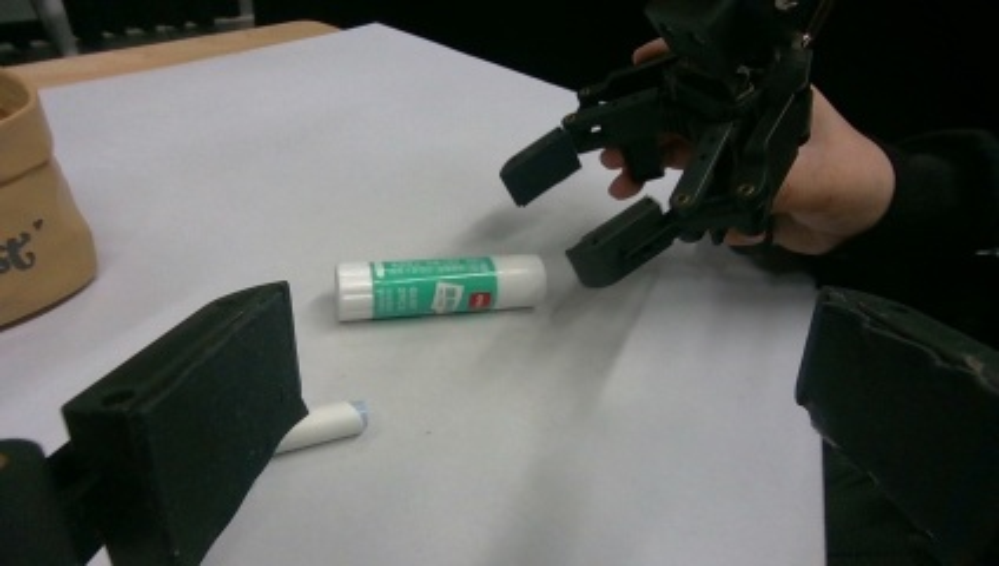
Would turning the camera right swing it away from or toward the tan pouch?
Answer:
away from
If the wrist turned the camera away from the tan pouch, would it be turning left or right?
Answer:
right
